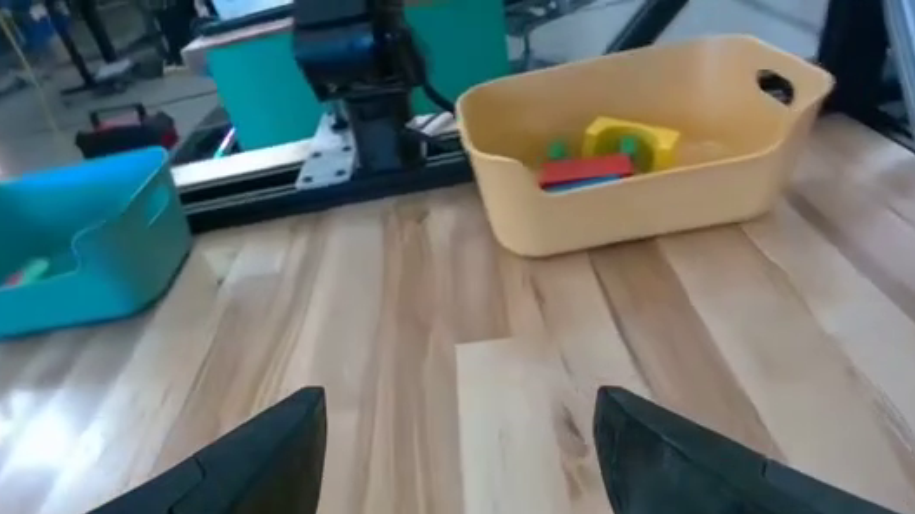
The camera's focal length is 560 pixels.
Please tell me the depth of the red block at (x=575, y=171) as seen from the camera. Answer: Close to 38.8 cm.
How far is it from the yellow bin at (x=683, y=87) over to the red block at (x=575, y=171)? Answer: Just about 11.3 cm.
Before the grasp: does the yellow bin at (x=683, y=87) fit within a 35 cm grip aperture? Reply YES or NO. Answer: YES
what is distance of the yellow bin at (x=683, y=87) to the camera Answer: 41.2 cm, roughly.
